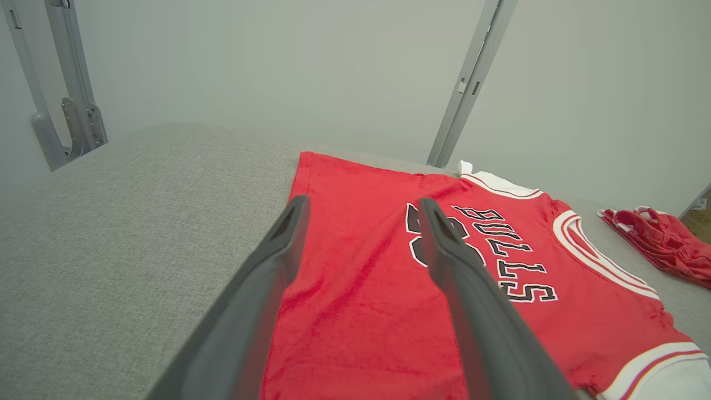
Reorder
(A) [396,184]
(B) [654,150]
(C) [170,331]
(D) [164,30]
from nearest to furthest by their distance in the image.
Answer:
(C) [170,331] → (A) [396,184] → (D) [164,30] → (B) [654,150]

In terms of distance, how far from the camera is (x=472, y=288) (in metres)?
0.069

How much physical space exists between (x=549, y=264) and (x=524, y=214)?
0.348 ft

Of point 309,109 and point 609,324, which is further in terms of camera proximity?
point 309,109

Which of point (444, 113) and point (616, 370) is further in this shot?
point (444, 113)

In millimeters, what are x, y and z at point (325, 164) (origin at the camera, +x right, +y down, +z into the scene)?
(-39, -36, 379)

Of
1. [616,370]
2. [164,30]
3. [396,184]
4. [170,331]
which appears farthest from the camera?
[164,30]

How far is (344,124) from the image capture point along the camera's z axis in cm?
73.7

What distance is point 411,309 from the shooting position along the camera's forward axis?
219 mm

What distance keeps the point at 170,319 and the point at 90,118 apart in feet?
2.749

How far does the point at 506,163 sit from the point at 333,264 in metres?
0.756

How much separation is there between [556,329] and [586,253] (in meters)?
0.150

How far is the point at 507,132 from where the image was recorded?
2.494 ft

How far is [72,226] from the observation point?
0.225 metres

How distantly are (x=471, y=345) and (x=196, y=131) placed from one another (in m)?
0.472

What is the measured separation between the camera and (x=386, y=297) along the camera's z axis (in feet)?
0.733

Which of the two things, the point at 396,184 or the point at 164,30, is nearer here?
the point at 396,184

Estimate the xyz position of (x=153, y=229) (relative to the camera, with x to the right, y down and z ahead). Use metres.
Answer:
(-0.180, 0.035, 0.239)

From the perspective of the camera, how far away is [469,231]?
32.0 centimetres

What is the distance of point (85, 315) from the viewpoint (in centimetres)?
17.2

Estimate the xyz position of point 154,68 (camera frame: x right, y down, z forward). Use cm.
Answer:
(-49.1, -30.2, 65.0)

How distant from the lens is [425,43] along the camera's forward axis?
640 millimetres

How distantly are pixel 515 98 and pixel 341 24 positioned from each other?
1.603ft
